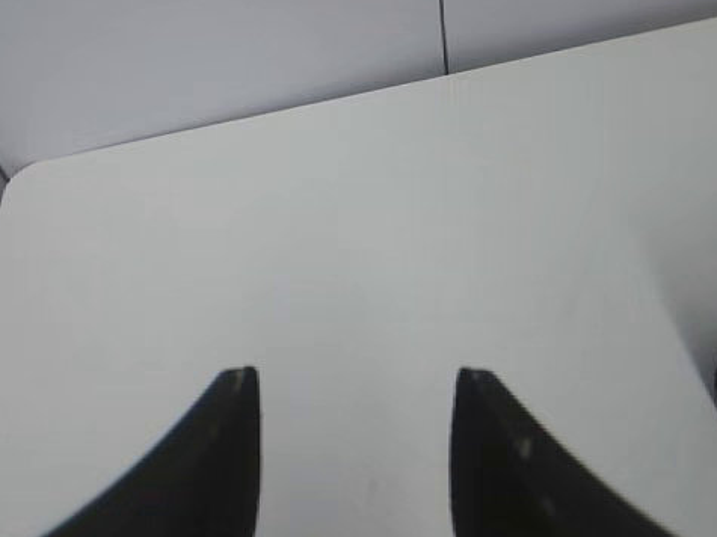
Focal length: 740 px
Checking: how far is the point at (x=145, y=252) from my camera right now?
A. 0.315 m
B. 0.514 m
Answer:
B
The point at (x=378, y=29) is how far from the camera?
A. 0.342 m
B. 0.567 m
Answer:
B
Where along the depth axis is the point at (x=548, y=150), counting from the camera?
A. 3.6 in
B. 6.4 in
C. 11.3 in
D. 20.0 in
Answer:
D
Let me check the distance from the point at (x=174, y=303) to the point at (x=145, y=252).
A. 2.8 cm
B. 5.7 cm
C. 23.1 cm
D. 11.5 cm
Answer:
B
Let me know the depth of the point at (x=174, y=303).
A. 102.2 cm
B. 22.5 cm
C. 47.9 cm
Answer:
C
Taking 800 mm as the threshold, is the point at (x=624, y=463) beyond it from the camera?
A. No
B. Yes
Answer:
A
